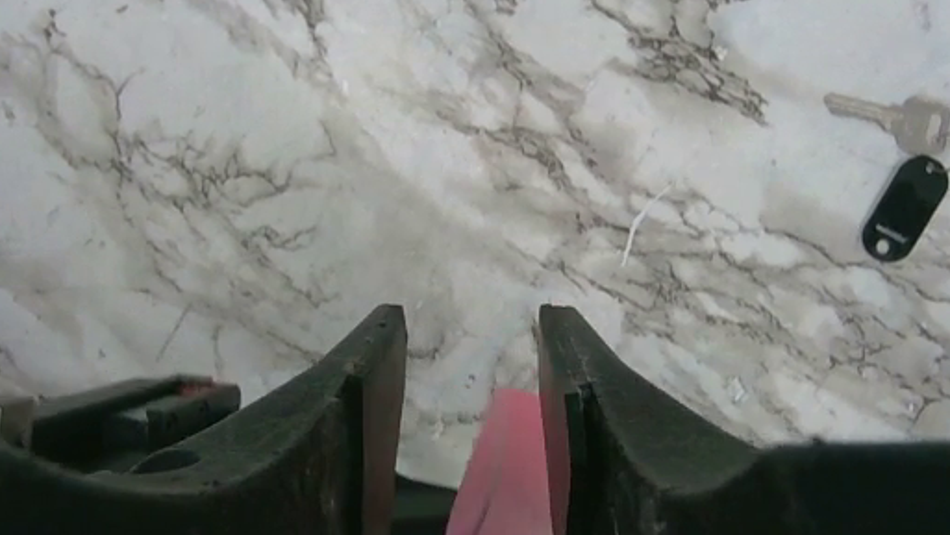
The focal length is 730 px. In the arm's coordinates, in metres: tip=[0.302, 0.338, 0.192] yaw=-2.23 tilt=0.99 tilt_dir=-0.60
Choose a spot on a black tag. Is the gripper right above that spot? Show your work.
Black tag: pixel (919, 184)
Where the gripper would land: (522, 311)
Gap right in the picture ~ 0.170 m
Gap up in the picture ~ 0.051 m
Picture right, in the arm's axes = (cos(yaw), sin(yaw)) = (cos(-2.23), sin(-2.23)) = (-0.612, -0.790)
Picture up, in the arm's axes = (-sin(yaw), cos(yaw)) = (0.790, -0.612)
Move = gap right * picture right + gap up * picture up = 0.170 * (-0.612, -0.790) + 0.051 * (0.790, -0.612) = (-0.064, -0.166) m
New position = tip + move = (0.302, 0.338) + (-0.064, -0.166) = (0.238, 0.172) m
Length of the move = sqrt((-0.064)**2 + (-0.166)**2) = 0.178 m
Lined up (within 0.02 m)? 0.178 >= 0.02, so no
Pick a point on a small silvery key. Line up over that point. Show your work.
Small silvery key: pixel (919, 123)
Where the gripper would land: (522, 311)
Gap right in the picture ~ 0.172 m
Gap up in the picture ~ 0.078 m
Picture right, in the arm's axes = (cos(yaw), sin(yaw)) = (cos(-2.23), sin(-2.23)) = (-0.612, -0.790)
Picture up, in the arm's axes = (-sin(yaw), cos(yaw)) = (0.790, -0.612)
Move = gap right * picture right + gap up * picture up = 0.172 * (-0.612, -0.790) + 0.078 * (0.790, -0.612) = (-0.044, -0.184) m
New position = tip + move = (0.302, 0.338) + (-0.044, -0.184) = (0.258, 0.154) m
Length of the move = sqrt((-0.044)**2 + (-0.184)**2) = 0.189 m
Lined up before moving (within 0.02 m)? 0.189 >= 0.02, so no
